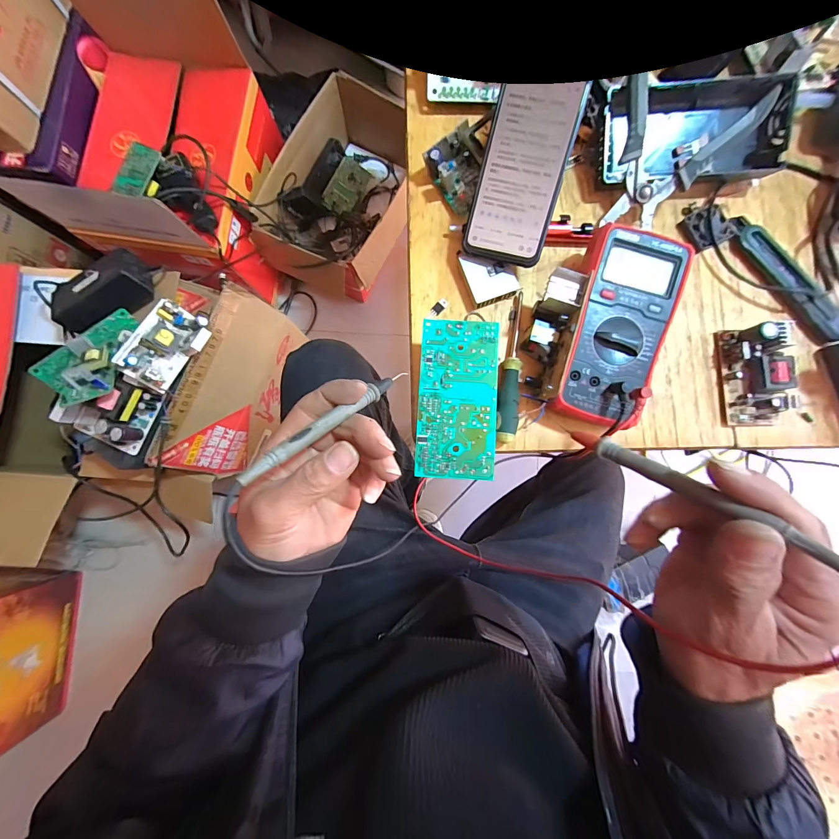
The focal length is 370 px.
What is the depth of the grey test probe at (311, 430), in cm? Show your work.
Opposite edges: (236, 483), (404, 374)
Actual size parallel to the image plane ≈ 13.0 cm
Size in pixels = √((404 − 236)² + (483 − 374)²) = 200 px
Depth = focal length × actual size ÷ size in pixels = 370 × 13.0 ÷ 200 = 24.1 cm
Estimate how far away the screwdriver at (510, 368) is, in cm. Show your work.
Opposite edges: (514, 296), (507, 443)
Actual size parallel to the image plane ≈ 14.8 cm
Size in pixels = √((514 − 507)² + (443 − 296)²) = 147 px
Depth = focal length × actual size ÷ size in pixels = 370 × 14.8 ÷ 147 = 37.3 cm
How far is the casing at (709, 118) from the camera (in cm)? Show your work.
Opposite edges: (604, 130), (792, 122)
Actual size parallel to the image plane ≈ 18.8 cm
Size in pixels = √((792 − 604)² + (130 − 122)²) = 188 px
Depth = focal length × actual size ÷ size in pixels = 370 × 18.8 ÷ 188 = 37.0 cm
